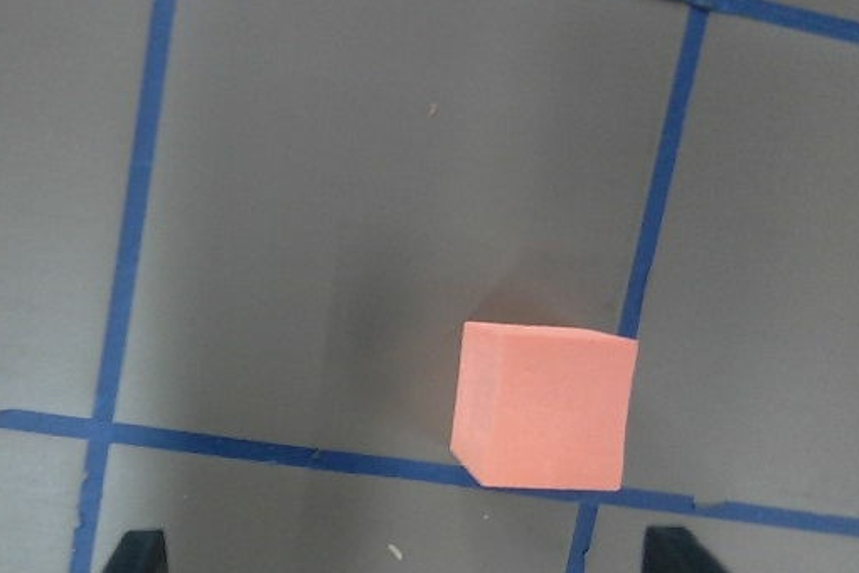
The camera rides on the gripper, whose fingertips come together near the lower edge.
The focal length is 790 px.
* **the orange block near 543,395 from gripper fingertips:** 0.176 m.
